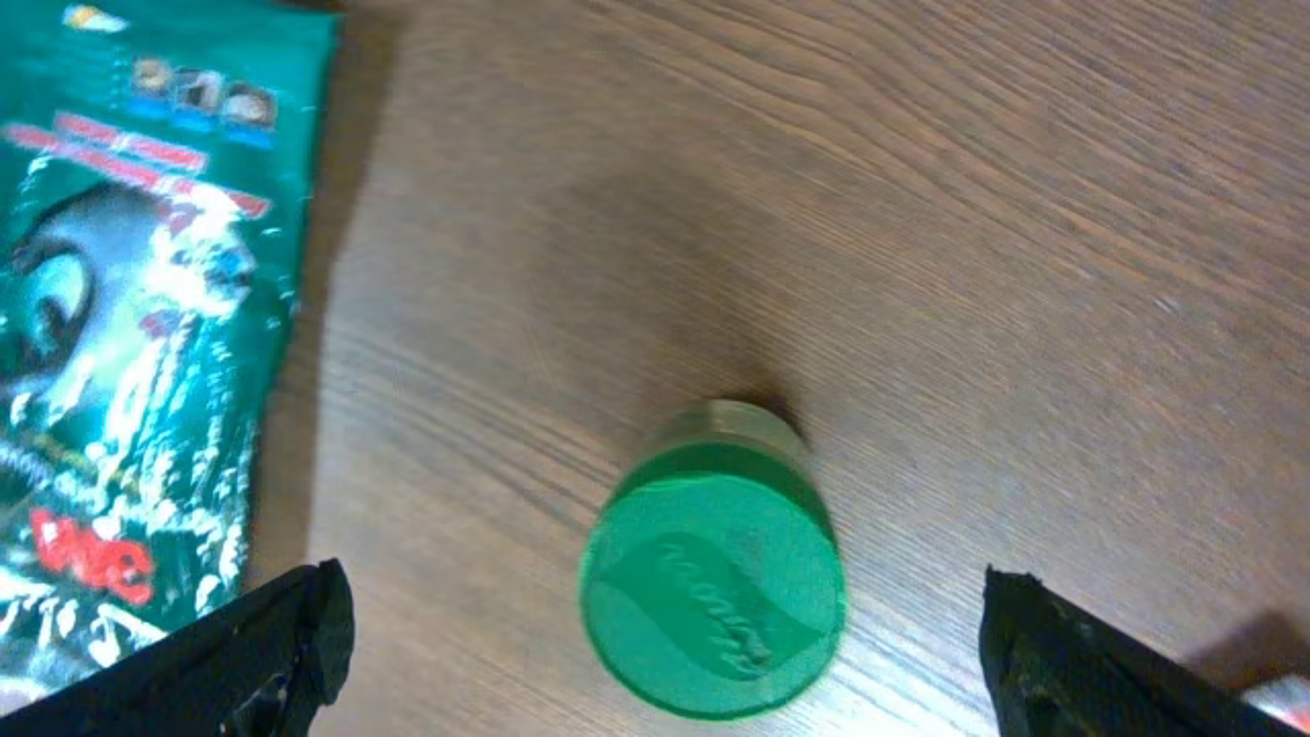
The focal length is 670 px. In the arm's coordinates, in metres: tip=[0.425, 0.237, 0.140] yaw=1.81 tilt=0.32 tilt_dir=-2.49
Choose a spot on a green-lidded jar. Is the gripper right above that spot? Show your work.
Green-lidded jar: at (711, 564)
Spot straight below the gripper: (685, 479)
Error right in the picture ~ 0.006 m
Error up in the picture ~ -0.020 m
Picture right, in the arm's axes = (cos(yaw), sin(yaw)) = (cos(1.81), sin(1.81)) = (-0.237, 0.972)
Picture up, in the arm's axes = (-sin(yaw), cos(yaw)) = (-0.972, -0.237)
Move = error right * picture right + error up * picture up = 0.006 * (-0.237, 0.972) + (-0.020) * (-0.972, -0.237) = (0.018, 0.011) m
Target = tip + move = (0.425, 0.237) + (0.018, 0.011) = (0.443, 0.248) m
Distance to move = sqrt(0.018**2 + 0.011**2) = 0.021 m
Lined up (within 0.02 m)? 0.021 >= 0.02, so no
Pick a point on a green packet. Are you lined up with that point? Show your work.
Green packet: at (160, 93)
Spot straight below the gripper: (685, 479)
Error right in the picture ~ -0.185 m
Error up in the picture ~ 0.108 m
Picture right, in the arm's axes = (cos(yaw), sin(yaw)) = (cos(1.81), sin(1.81)) = (-0.237, 0.972)
Picture up, in the arm's axes = (-sin(yaw), cos(yaw)) = (-0.972, -0.237)
Move = error right * picture right + error up * picture up = -0.185 * (-0.237, 0.972) + 0.108 * (-0.972, -0.237) = (-0.061, -0.205) m
Target = tip + move = (0.425, 0.237) + (-0.061, -0.205) = (0.364, 0.032) m
Distance to move = sqrt((-0.061)**2 + (-0.205)**2) = 0.214 m
Lined up (within 0.02 m)? 0.214 >= 0.02, so no
